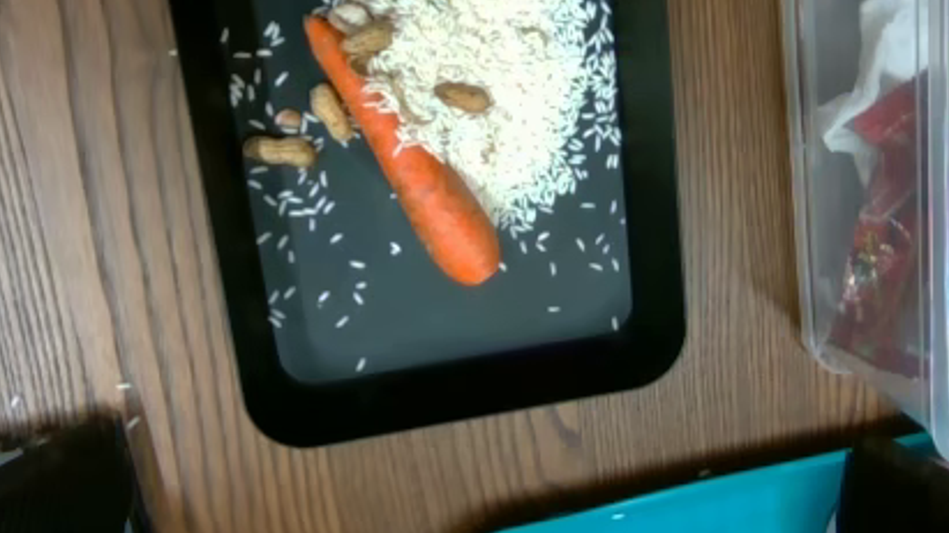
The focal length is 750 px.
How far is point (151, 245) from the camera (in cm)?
31.4
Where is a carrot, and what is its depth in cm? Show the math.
Location: (451, 224)
Endpoints: (312, 17), (486, 278)
Size in the image = √((486 - 312)² + (278 - 17)²) = 314 px
Real size ≈ 12.8 cm
Depth = focal length × real size / size in the image = 750 × 12.8 / 314 = 30.6 cm
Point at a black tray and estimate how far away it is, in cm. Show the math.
Location: (446, 351)
Endpoints: (191, 116), (668, 84)
Size in the image = √((668 - 191)² + (116 - 84)²) = 478 px
Real size ≈ 20.5 cm
Depth = focal length × real size / size in the image = 750 × 20.5 / 478 = 32.2 cm
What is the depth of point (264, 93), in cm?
30.9
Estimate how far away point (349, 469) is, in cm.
34.9
